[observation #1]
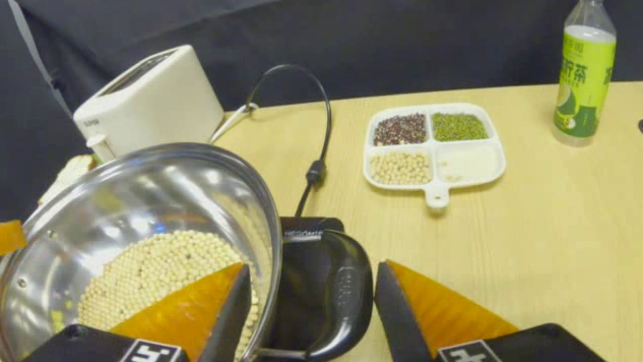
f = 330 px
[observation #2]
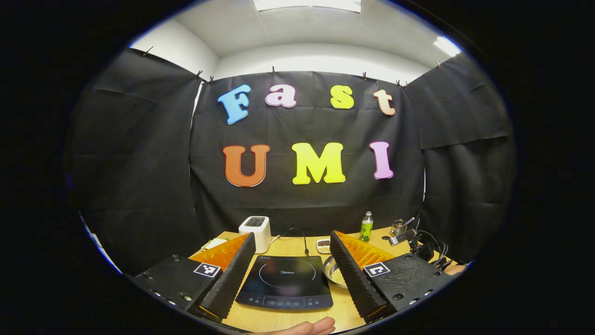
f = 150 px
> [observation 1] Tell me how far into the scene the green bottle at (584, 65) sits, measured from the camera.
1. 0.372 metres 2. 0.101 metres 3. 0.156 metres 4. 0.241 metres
4.
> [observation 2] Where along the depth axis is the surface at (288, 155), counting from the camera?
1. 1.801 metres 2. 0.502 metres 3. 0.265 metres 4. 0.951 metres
4.
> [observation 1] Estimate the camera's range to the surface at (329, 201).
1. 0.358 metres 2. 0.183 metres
1.
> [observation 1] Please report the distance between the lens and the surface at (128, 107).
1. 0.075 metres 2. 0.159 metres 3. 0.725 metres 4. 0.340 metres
4.
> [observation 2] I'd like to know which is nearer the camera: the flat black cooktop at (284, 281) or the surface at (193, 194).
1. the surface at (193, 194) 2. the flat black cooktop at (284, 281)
2.
